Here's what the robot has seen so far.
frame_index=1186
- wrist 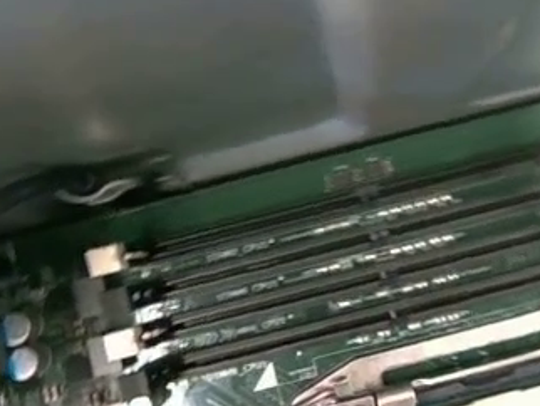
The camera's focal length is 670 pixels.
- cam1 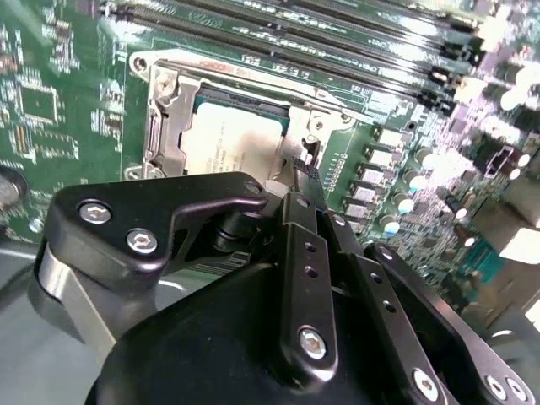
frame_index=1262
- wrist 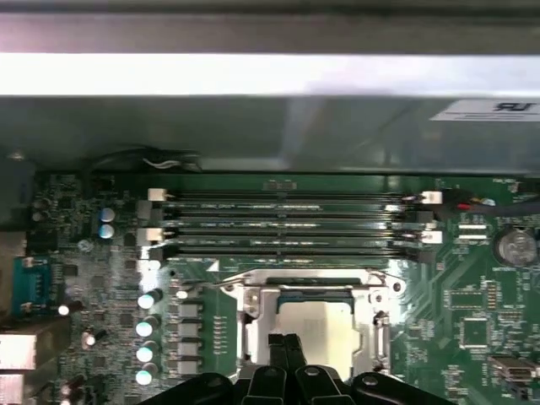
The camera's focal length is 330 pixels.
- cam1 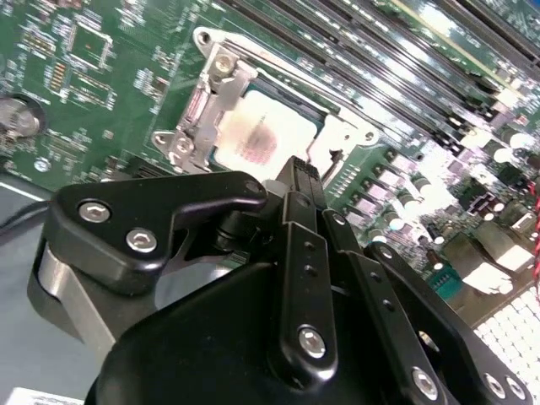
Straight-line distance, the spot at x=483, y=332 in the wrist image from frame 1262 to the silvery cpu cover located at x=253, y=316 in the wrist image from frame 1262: 5.1 inches.
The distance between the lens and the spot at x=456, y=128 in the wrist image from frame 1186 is 6.7 inches.
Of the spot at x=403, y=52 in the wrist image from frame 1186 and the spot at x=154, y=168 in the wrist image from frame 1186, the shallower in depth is the spot at x=403, y=52 in the wrist image from frame 1186.
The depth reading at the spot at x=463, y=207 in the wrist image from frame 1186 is 6.6 inches.
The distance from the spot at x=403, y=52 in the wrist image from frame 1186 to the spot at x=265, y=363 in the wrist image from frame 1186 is 3.9 inches.
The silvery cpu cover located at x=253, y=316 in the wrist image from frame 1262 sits 7.2 inches from the camera.
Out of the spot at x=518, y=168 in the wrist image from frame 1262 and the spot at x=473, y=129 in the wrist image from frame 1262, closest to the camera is the spot at x=473, y=129 in the wrist image from frame 1262.
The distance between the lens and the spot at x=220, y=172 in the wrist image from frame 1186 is 7.0 inches.
